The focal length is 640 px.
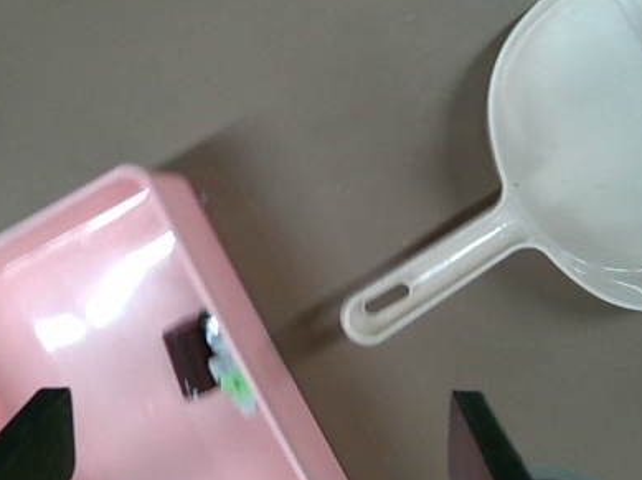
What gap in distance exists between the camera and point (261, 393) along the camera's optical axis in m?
0.389

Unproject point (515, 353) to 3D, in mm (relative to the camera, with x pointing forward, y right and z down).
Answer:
(471, 139, 81)

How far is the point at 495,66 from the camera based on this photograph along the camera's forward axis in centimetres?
44.1

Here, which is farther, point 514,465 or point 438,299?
point 438,299

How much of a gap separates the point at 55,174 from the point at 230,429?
23.6 cm

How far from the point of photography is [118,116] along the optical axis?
46.9 centimetres

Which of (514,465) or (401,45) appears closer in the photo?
(514,465)

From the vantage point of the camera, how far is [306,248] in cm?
47.2

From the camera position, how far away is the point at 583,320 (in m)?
0.464

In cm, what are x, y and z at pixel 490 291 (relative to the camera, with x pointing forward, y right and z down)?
(46.6, 12.1, 3.6)

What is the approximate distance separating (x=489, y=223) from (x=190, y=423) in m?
0.269

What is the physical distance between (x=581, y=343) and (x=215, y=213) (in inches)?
11.02

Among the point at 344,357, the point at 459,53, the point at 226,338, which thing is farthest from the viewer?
the point at 344,357

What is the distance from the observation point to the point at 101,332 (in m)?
0.494

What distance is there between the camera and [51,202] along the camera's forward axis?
0.482 metres

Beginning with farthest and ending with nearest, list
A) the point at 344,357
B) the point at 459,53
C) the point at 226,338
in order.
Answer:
the point at 344,357
the point at 459,53
the point at 226,338

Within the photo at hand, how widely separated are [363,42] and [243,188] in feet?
0.451

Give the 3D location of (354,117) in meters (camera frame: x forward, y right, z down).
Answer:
(0.457, 0.024, -0.088)

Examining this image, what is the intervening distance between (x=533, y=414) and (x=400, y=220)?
0.559 feet

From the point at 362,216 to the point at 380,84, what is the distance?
0.096 meters

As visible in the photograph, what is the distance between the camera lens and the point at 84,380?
50.0 centimetres

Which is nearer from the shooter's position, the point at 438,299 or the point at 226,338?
the point at 226,338

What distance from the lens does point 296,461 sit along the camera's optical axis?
38.7 cm
